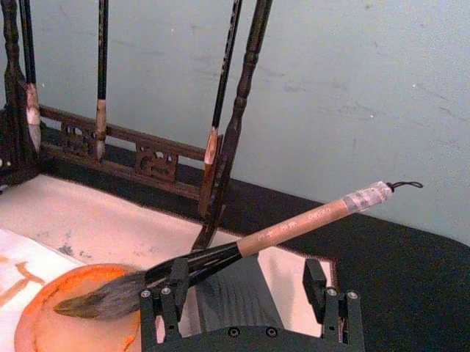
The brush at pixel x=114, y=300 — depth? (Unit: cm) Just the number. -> 19.1
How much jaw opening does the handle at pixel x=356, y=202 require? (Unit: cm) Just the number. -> 1.3
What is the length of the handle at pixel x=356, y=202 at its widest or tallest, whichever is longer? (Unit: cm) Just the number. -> 11.3
